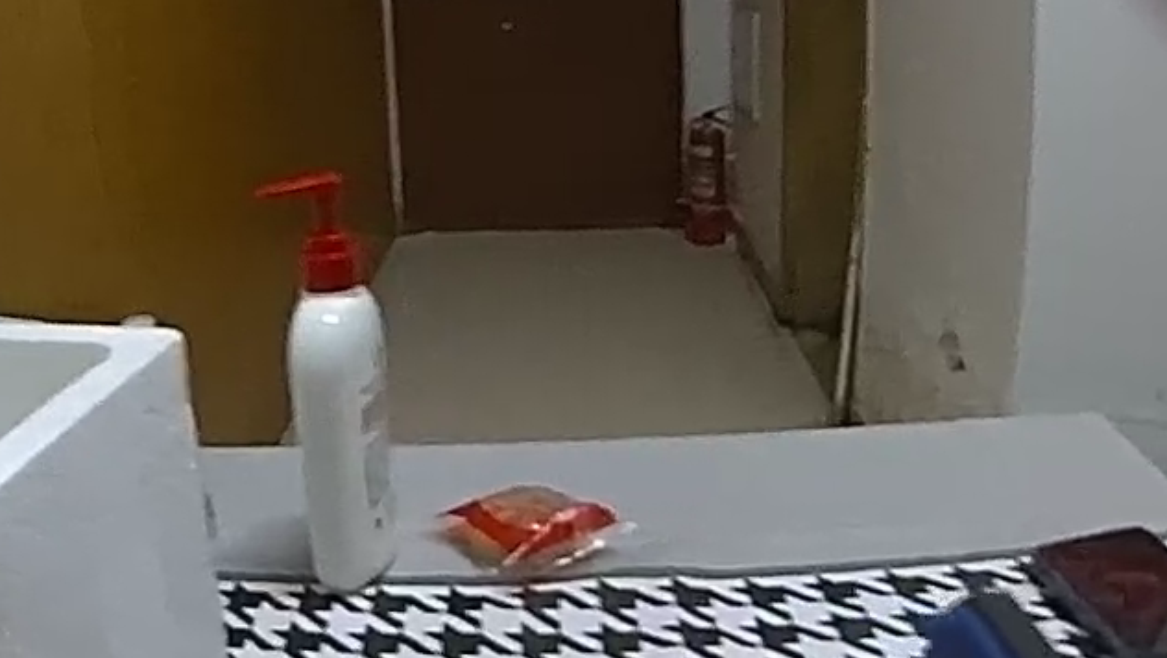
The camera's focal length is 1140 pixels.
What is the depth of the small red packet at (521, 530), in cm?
57.4
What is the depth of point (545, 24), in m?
3.936
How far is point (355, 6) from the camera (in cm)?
350.0
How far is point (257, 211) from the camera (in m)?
2.358
